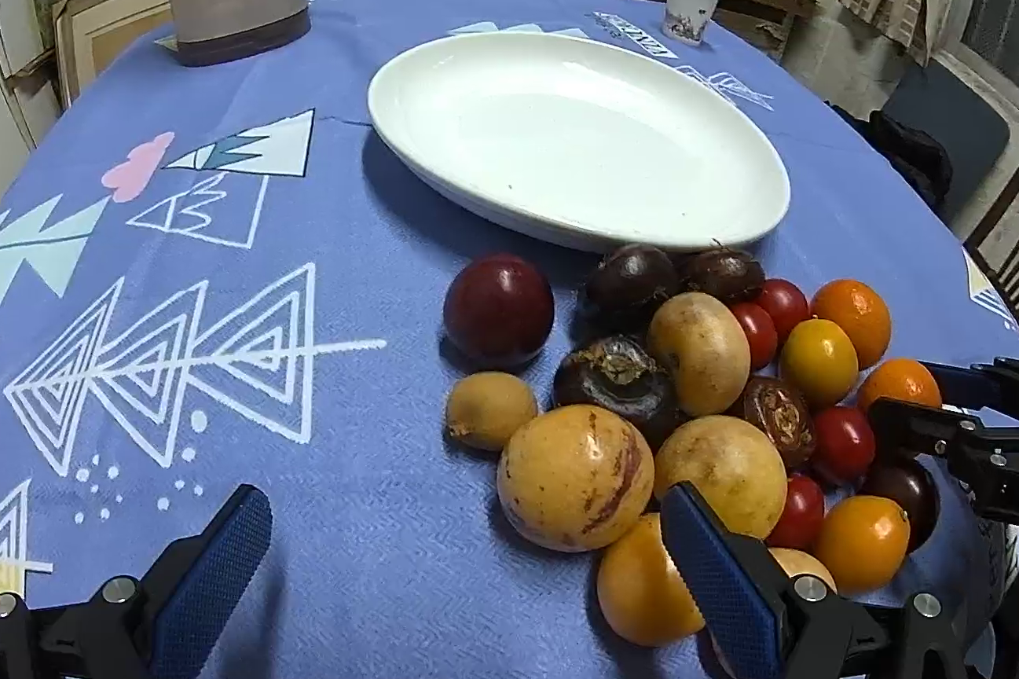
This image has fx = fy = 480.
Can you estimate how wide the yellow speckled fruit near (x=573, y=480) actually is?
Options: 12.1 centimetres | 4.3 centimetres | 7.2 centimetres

4.3 centimetres

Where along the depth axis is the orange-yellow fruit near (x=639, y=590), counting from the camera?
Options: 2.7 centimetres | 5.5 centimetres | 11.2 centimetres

11.2 centimetres

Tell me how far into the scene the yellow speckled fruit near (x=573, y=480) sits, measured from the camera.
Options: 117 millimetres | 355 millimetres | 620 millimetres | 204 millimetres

117 millimetres

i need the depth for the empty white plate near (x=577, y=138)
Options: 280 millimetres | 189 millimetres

280 millimetres

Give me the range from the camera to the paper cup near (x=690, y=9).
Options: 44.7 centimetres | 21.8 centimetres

44.7 centimetres

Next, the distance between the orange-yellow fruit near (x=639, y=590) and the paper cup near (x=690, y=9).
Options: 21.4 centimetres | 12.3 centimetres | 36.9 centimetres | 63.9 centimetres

63.9 centimetres

